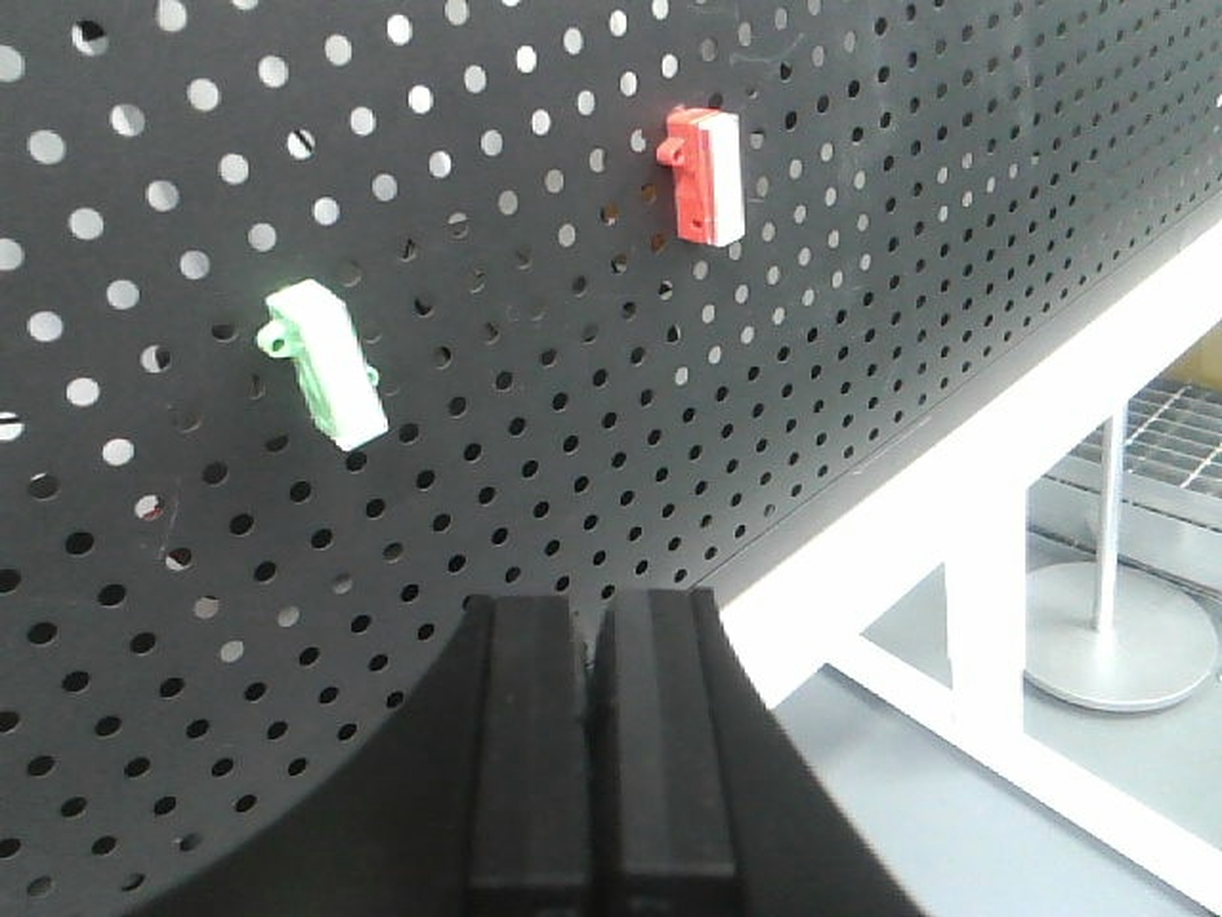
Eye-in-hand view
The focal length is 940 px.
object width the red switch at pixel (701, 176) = 0.02 m.
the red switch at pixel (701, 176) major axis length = 0.04 m.
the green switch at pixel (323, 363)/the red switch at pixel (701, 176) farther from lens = The red switch.
